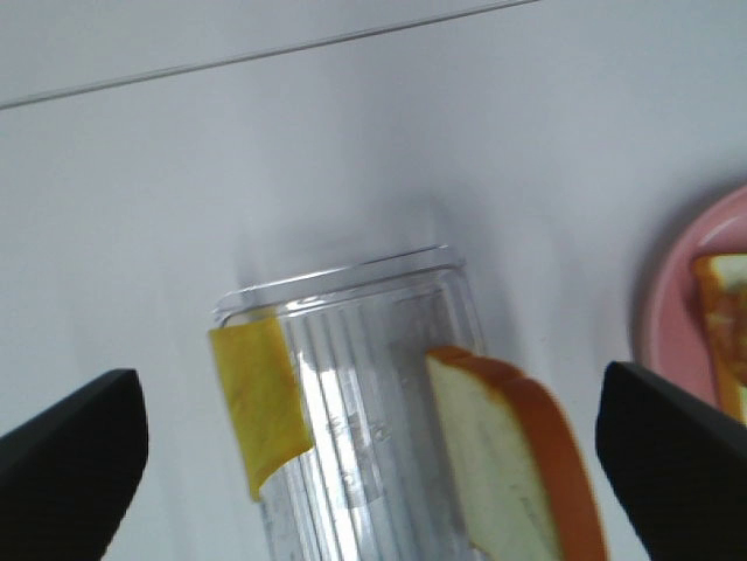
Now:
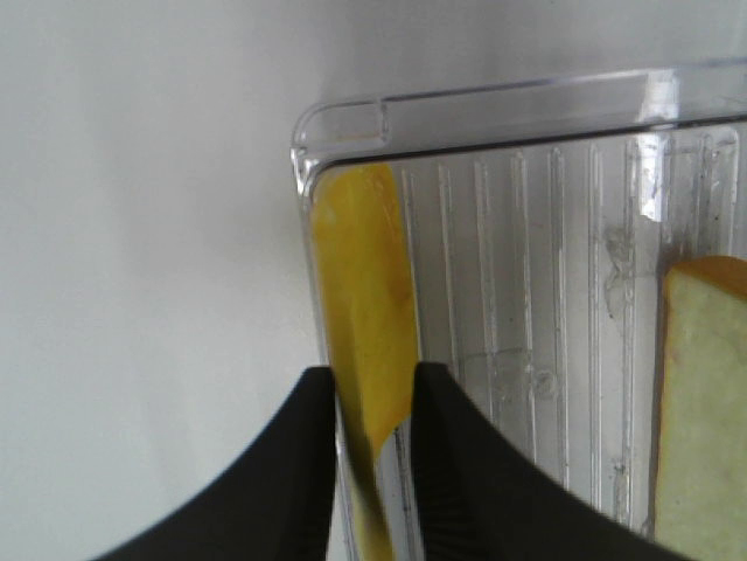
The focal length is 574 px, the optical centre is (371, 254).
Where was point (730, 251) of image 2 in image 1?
[457, 343]
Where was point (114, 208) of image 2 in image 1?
[141, 360]
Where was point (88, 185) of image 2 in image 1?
[128, 350]
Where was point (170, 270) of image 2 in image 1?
[169, 390]
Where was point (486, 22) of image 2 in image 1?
[313, 249]
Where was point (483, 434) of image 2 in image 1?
on the gripper
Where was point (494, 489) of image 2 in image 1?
on the gripper
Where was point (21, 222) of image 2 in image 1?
[95, 373]
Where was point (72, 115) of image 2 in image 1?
[122, 316]
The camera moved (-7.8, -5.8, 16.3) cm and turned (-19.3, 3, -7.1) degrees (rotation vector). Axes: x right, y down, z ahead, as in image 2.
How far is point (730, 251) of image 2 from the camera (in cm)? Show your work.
Match in image 1: (457, 343)
Lens distortion: small
Corrected for the turn = (457, 343) rotated by (19.3, -3, 7.1) degrees = (427, 156)
Shift in x = 427 − 730 = -303 px
Pixels from centre = 427 − 371 = 56 px
Depth = (focal length × move right − pixels from centre × move ahead) ÷ shift = (574 × (-7.8) − 56 × 16.3) ÷ (-303) = (-4477.2 − 912.8) ÷ (-303) = -5390 ÷ (-303) = 17.8 cm
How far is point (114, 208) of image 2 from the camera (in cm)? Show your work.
Match in image 1: (141, 360)
Lens distortion: small
Corrected for the turn = (141, 360) rotated by (19.3, -3, 7.1) degrees = (105, 133)
Shift in y = 133 − 208 = -75 px
Pixels from centre = 133 − 254 = -121 px
Depth = (focal length × move down − pixels from centre × move ahead) ÷ shift = (574 × (-5.8) − (-121) × 16.3) ÷ (-75) = (-3329.2 − (-1972.3)) ÷ (-75) = -1356.9 ÷ (-75) = 18.1 cm
